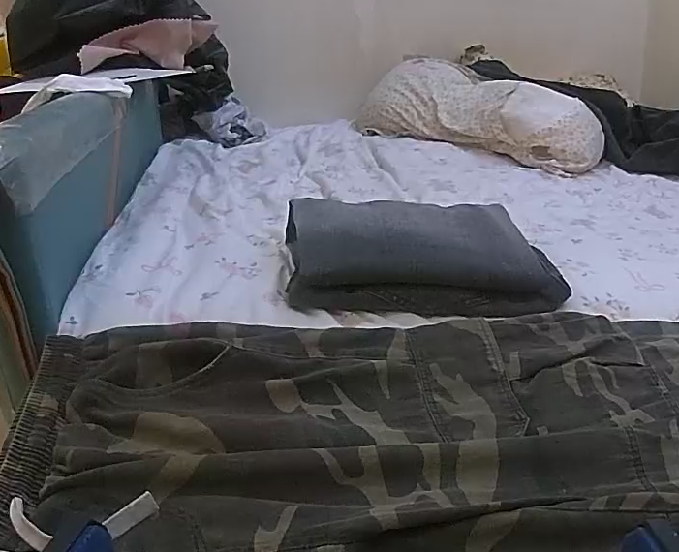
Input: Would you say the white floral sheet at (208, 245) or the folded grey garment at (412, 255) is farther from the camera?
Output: the white floral sheet
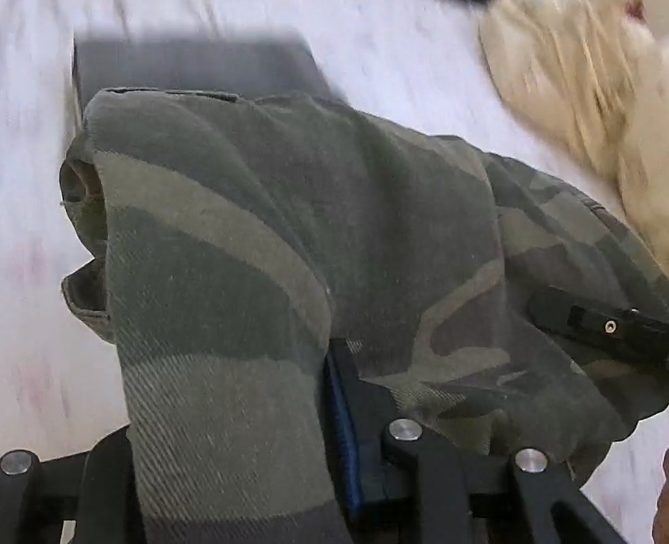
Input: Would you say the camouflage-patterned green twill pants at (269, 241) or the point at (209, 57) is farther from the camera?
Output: the point at (209, 57)
